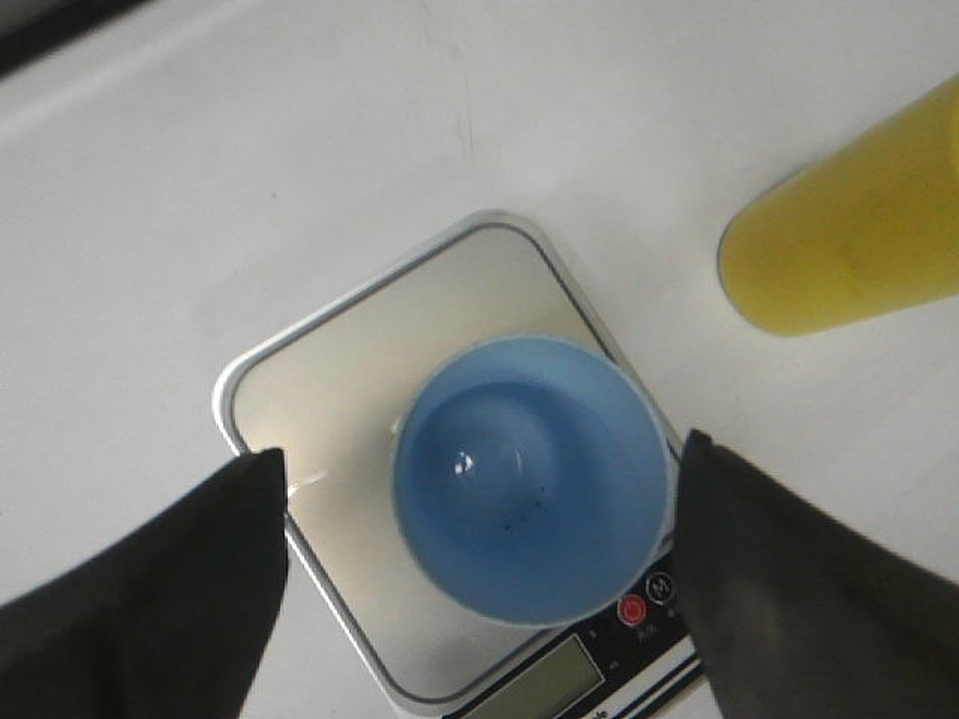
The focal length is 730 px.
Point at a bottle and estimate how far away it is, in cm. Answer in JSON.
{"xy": [848, 226], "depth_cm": 24.1}
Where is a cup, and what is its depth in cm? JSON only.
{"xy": [534, 480], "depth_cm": 27.0}
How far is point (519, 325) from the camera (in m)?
0.274
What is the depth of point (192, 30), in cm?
31.3
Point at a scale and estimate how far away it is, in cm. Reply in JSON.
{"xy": [337, 390], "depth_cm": 26.1}
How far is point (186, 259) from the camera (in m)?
0.297
